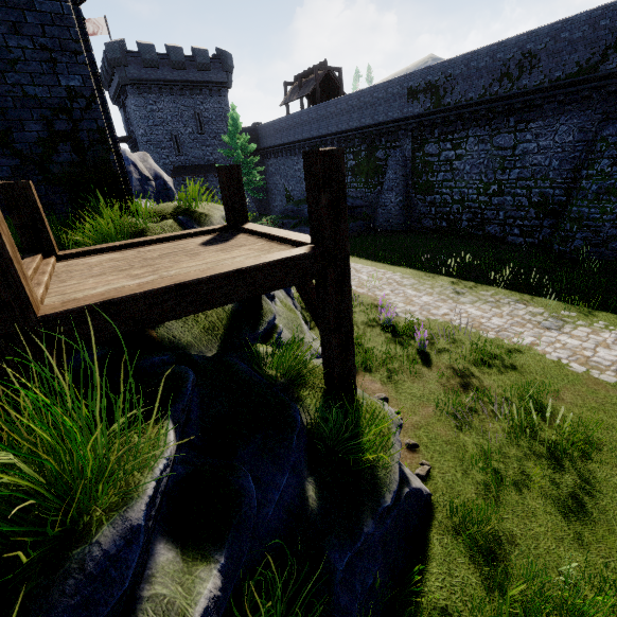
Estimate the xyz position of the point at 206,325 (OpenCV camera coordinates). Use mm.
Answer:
(-1762, 293, 5935)

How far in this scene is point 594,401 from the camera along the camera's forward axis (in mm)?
6696

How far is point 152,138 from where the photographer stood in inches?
1371

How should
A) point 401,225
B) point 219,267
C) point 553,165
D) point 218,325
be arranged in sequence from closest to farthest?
point 219,267, point 218,325, point 553,165, point 401,225

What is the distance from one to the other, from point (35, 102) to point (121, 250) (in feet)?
12.2

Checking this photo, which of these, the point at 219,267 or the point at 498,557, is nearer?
the point at 219,267

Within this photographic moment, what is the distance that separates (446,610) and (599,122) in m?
20.1

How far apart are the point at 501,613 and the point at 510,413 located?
3.76 m

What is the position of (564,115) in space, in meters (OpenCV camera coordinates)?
(12.48, -9.44, 16.02)

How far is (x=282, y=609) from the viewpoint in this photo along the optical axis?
2581 mm

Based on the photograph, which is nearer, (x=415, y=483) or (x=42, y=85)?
(x=415, y=483)

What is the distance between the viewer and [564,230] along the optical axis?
15895mm

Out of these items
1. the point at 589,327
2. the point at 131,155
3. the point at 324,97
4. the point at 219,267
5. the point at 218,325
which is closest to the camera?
the point at 219,267

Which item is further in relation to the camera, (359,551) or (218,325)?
(218,325)

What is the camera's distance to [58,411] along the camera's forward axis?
2.07 meters

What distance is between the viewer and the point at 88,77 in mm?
6667

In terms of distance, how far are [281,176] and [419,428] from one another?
39332mm

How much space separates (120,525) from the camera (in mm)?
1885

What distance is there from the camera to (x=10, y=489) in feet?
6.17

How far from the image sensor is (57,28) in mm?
6256

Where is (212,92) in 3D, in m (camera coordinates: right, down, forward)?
(-10.24, -23.19, 36.48)

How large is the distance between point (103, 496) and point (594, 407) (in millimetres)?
8260

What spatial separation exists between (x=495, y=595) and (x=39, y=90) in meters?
10.6
